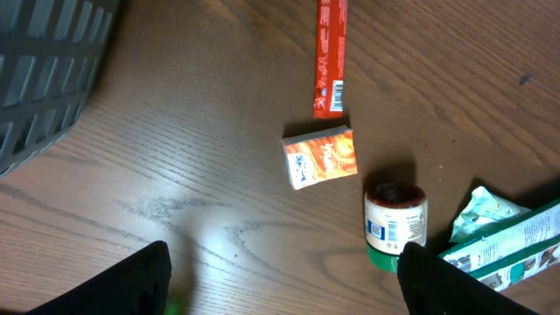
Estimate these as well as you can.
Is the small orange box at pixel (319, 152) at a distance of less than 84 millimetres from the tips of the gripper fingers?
Nope.
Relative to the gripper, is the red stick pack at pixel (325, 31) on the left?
Nope.
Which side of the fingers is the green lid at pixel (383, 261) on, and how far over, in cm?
11.6 right
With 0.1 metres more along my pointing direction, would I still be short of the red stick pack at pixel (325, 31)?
Yep.
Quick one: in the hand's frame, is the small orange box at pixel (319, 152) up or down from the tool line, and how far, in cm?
5.2 down
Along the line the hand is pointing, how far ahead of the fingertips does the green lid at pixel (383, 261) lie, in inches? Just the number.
6.5
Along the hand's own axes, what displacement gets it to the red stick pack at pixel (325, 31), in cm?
4.4 right, 6.1 up, 24.0 forward
